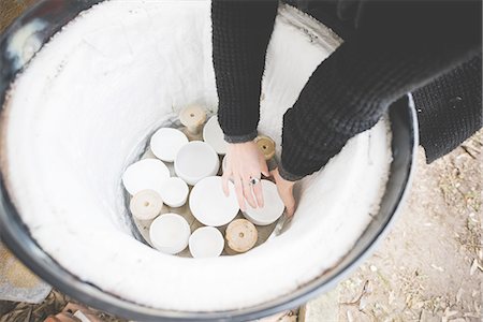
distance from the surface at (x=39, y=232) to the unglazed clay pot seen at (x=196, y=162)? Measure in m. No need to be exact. 0.6m
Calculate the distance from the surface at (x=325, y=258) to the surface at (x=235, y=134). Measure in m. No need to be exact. roughly 0.4m
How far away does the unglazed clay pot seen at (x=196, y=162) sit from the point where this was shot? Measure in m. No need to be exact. About 1.7m from the camera.
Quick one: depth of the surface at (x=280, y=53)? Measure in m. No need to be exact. About 1.5m from the camera.
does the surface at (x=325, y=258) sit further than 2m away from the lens no
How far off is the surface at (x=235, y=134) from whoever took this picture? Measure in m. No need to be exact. The surface at (x=235, y=134) sits about 1.5m away.
